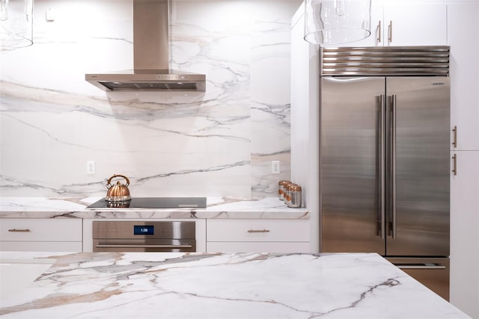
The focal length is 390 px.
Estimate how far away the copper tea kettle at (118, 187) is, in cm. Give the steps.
Endpoints: (117, 174), (117, 201)
Actual size ≈ 20.5 cm
Size in pixels = 201 - 174 = 27 px
Distance = focal length · actual size / size in pixels = 390 · 20.5 / 27 = 296.1 cm
